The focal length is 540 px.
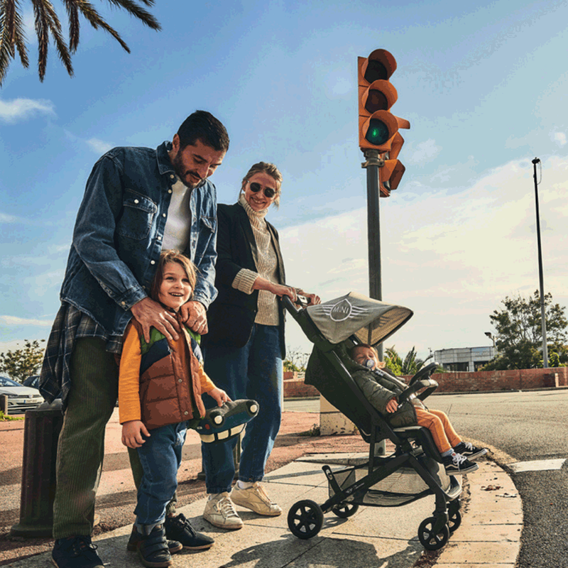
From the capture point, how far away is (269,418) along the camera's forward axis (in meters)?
3.47

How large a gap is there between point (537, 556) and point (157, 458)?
1877mm

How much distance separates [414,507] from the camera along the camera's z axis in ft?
11.6

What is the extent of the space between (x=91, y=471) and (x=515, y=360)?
1210 inches

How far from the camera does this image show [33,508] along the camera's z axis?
2.99 metres

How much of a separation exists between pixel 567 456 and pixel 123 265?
4783 mm

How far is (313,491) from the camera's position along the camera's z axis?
4023 millimetres

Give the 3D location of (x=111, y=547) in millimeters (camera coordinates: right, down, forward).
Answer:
(-885, 1350, 2742)

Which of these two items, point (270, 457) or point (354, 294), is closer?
point (354, 294)

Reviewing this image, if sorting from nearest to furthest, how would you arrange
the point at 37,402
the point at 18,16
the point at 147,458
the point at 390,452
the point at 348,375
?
the point at 147,458
the point at 348,375
the point at 390,452
the point at 18,16
the point at 37,402

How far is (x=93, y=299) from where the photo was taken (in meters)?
2.43

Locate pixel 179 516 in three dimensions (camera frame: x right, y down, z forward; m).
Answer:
(-0.54, 1.20, 2.76)

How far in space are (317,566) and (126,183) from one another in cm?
204

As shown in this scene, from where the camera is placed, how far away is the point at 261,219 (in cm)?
372

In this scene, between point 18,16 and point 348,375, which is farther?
point 18,16

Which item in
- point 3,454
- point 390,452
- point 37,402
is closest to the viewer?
point 390,452

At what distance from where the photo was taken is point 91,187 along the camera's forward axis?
2566 millimetres

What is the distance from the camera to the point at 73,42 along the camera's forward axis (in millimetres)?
13734

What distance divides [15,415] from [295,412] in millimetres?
8561

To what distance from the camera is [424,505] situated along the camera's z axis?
11.8 ft

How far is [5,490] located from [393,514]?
10.9ft

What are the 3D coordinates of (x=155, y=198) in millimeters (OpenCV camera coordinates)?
(-642, -426, 2668)

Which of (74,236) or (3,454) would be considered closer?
(74,236)
